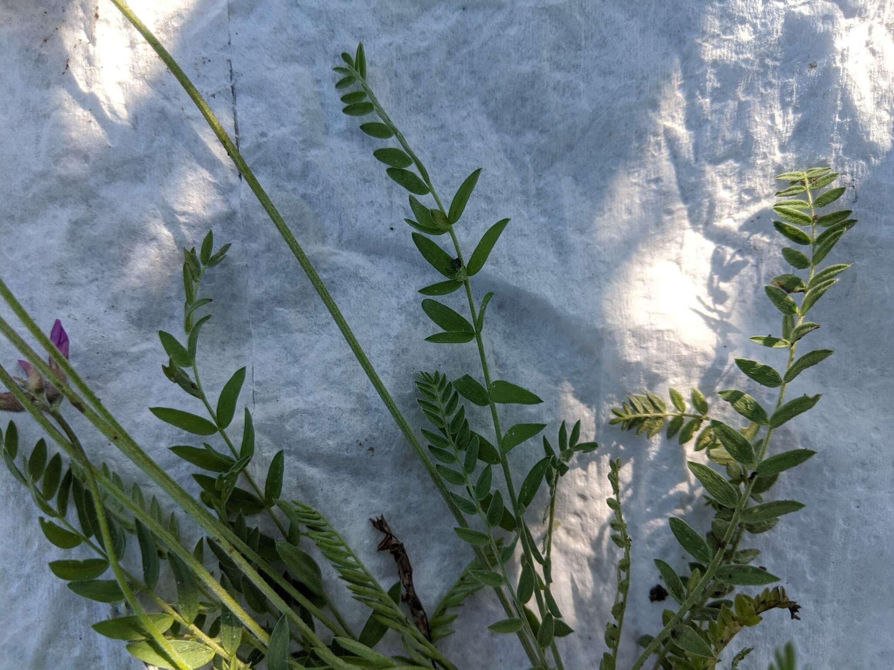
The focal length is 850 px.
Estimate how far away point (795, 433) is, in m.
0.257
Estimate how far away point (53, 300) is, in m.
0.259
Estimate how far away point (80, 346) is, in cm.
25.9
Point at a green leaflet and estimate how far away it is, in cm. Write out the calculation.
Location: (132, 626)
Endpoints: (94, 630), (173, 622)
Size in pixels = sqrt((173 - 94)^2 + (630 - 622)^2) = 79 px
Actual size ≈ 1.8 cm
Distance from the camera = focal length * actual size / size in pixels = 850 * 1.8 / 79 = 19.4 cm
